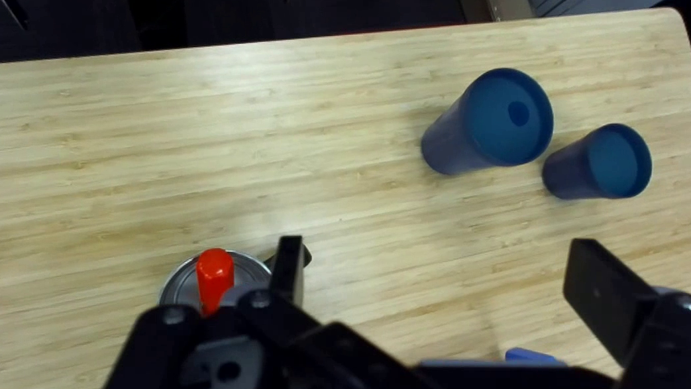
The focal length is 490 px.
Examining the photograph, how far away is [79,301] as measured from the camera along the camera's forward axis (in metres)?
0.409

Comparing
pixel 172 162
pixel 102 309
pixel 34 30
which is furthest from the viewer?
pixel 34 30

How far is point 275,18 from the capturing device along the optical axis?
51.34 inches

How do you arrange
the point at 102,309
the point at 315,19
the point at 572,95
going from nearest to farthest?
1. the point at 102,309
2. the point at 572,95
3. the point at 315,19

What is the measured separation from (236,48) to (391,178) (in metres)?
0.200

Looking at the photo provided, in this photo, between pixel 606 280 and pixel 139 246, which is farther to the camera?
pixel 139 246

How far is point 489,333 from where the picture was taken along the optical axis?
19.63 inches

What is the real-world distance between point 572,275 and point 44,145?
1.408 ft

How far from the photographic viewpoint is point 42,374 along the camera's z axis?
1.297 feet

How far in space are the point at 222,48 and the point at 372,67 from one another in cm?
15.3

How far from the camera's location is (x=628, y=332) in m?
0.127

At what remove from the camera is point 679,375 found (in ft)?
0.280

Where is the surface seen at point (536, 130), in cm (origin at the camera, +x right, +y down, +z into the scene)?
(16.7, -5.6, 42.3)

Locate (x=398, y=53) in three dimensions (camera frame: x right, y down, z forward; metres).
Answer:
(0.057, -0.152, 0.522)

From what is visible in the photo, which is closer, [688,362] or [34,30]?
[688,362]

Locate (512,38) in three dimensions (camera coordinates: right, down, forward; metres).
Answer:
(0.193, -0.181, 0.563)

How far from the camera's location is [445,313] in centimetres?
49.0

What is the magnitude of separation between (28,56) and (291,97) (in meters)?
0.950

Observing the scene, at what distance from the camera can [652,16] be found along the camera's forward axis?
62.4 cm

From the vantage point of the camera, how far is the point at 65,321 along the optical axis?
1.328ft

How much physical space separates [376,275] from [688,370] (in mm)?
395

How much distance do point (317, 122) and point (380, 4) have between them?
103.9 cm
